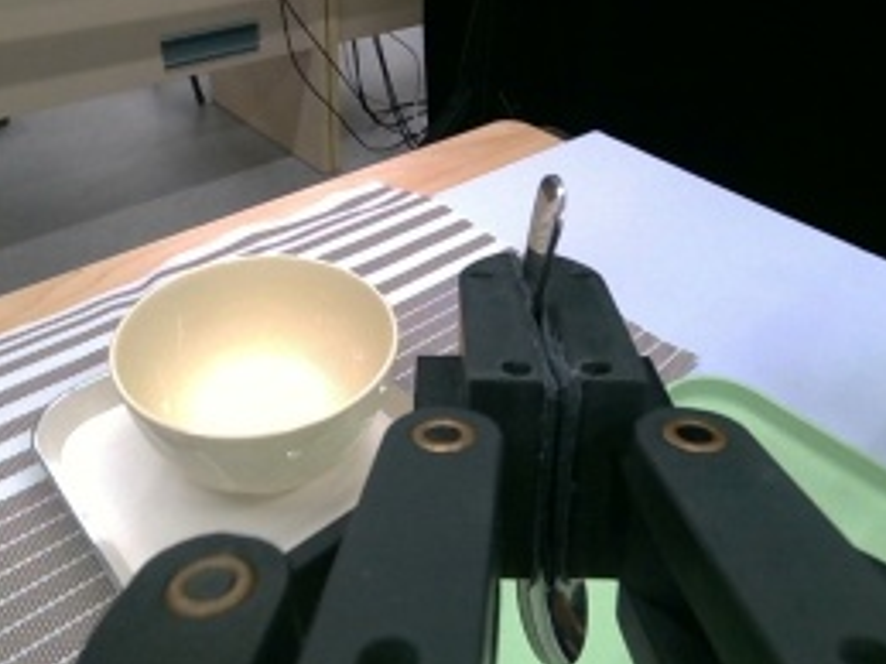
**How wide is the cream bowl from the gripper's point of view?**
Around 11.5 cm, I'd say.

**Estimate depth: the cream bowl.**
I'd estimate 37.3 cm.

